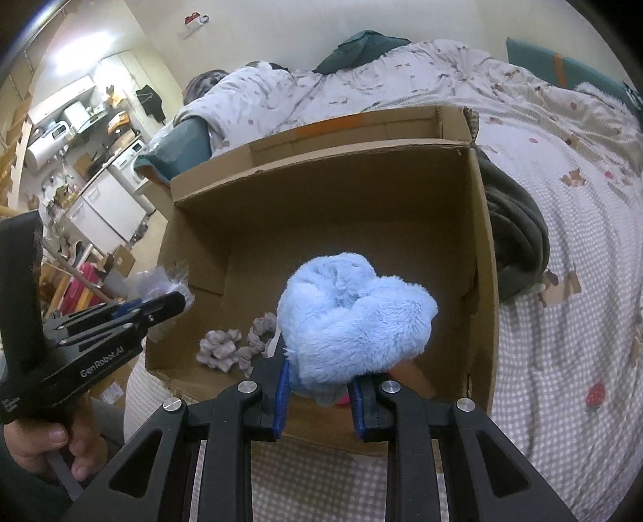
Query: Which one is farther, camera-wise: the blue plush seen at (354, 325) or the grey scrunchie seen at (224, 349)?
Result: grey scrunchie
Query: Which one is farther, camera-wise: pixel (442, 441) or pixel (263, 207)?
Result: pixel (263, 207)
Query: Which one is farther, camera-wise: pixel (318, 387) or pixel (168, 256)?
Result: pixel (168, 256)
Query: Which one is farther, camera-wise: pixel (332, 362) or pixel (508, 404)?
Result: pixel (508, 404)
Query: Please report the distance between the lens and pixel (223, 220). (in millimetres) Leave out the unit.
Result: 266
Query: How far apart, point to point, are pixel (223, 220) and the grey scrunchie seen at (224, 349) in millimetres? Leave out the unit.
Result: 146
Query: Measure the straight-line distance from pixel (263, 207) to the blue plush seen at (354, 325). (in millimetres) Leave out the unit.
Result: 179
